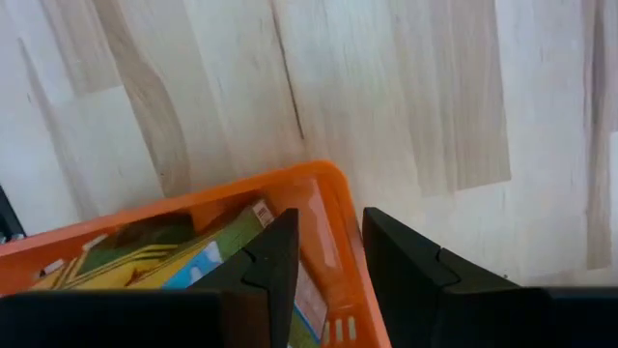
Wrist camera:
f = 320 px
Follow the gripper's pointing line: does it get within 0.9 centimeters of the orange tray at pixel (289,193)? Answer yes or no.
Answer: No.
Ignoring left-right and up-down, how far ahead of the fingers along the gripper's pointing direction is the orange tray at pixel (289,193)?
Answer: 52 millimeters.
